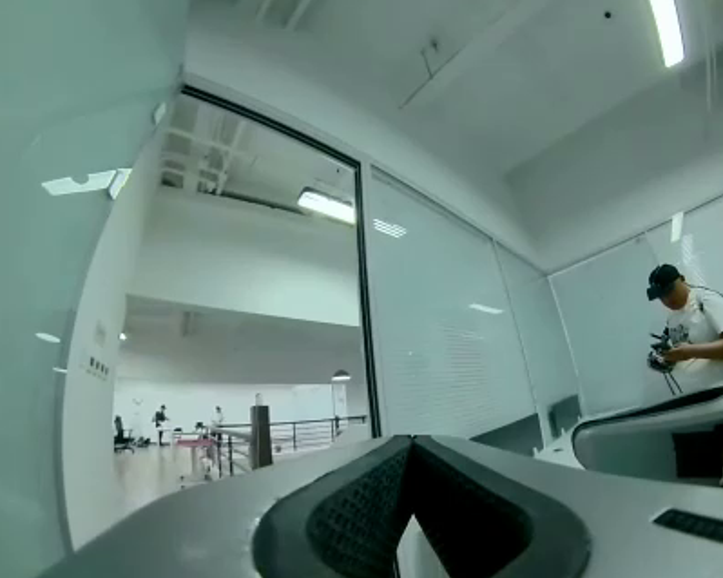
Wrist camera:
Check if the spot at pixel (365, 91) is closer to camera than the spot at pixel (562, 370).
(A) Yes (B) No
A
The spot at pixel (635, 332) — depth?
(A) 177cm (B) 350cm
A
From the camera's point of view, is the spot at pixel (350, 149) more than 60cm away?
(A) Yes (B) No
A
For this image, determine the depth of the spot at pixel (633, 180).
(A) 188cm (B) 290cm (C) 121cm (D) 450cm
A
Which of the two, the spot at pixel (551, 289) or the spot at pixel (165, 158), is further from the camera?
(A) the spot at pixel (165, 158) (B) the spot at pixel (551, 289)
B
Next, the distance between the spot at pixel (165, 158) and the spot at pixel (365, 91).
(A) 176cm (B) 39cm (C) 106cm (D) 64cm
A
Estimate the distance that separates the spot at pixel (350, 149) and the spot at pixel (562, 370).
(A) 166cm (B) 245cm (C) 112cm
B
